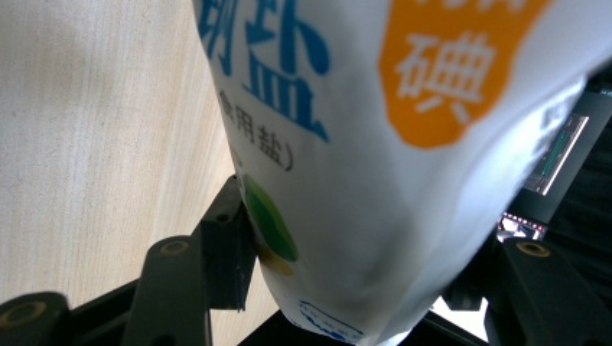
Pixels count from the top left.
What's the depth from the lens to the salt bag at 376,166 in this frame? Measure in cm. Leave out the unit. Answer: 4.8
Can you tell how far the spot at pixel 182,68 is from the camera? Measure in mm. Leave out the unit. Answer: 179
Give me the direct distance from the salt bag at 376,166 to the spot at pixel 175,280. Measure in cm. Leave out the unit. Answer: 4.3
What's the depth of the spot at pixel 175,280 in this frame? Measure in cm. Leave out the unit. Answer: 5.9
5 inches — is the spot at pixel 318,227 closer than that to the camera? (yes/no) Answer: yes
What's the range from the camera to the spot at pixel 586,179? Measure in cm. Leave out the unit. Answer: 223.4
